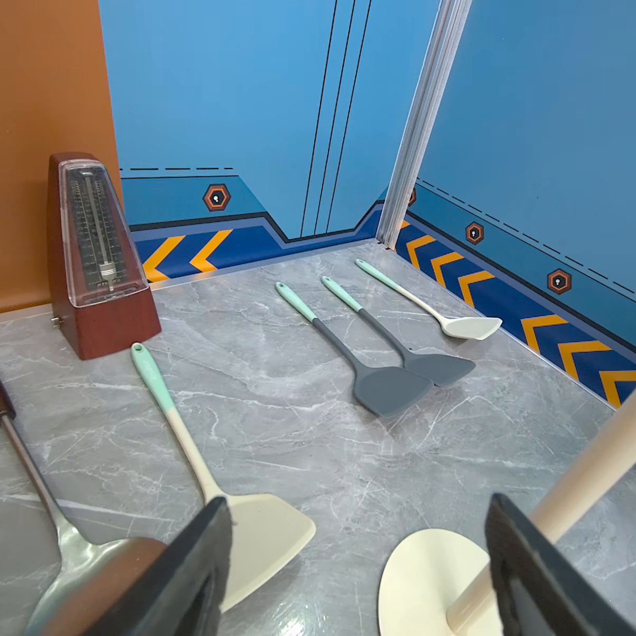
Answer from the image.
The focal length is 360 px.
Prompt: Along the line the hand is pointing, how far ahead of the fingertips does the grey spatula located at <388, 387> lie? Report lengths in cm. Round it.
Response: About 32 centimetres.

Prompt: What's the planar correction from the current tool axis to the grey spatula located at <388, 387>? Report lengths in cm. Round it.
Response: Right by 4 centimetres / down by 21 centimetres.

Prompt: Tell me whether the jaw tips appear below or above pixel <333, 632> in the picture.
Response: Above.

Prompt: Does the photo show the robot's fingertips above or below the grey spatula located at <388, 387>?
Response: Below.

